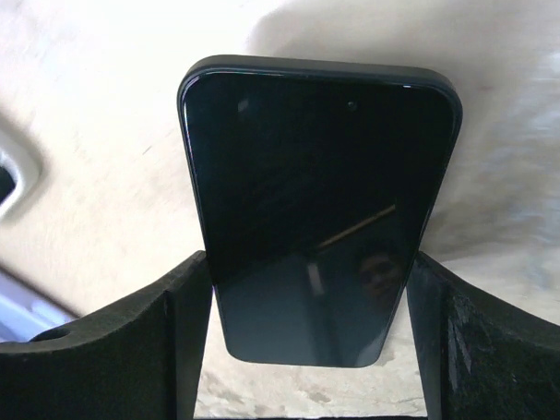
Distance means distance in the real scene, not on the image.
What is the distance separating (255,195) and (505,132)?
0.241 feet

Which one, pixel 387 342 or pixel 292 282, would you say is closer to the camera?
pixel 292 282

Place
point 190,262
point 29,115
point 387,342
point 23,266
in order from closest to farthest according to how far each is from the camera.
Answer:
point 190,262 < point 29,115 < point 387,342 < point 23,266

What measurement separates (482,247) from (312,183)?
6.9cm

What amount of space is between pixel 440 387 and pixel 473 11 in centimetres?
9.7

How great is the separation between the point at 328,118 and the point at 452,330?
6.0cm

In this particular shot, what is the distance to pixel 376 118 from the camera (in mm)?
97

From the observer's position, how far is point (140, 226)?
0.18 meters

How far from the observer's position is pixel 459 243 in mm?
136

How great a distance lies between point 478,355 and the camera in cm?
7.9

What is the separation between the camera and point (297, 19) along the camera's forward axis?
10.8 cm

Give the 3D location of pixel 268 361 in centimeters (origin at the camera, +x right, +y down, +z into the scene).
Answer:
(-0.5, 6.8, 18.0)

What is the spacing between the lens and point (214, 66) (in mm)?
94

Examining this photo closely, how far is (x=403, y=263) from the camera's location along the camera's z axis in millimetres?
131

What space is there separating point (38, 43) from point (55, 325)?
0.18 metres

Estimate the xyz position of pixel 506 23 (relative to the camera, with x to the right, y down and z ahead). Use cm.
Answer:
(5.5, -4.5, 9.3)

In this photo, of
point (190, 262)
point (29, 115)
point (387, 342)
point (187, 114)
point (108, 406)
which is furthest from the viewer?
point (387, 342)

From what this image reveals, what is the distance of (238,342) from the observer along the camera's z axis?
17.1cm

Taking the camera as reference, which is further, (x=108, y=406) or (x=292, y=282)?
(x=292, y=282)

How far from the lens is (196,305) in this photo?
12.3 cm

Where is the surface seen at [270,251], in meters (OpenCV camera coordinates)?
(-0.003, 0.014, 0.133)

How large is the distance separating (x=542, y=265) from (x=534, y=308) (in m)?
0.02
